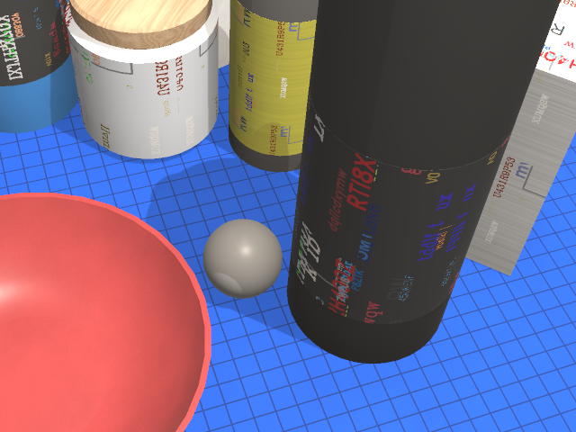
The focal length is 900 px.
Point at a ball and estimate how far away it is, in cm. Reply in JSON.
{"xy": [242, 258], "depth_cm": 46.1}
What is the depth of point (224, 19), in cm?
57.5
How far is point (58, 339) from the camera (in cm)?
46.4
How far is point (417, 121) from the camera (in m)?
0.33
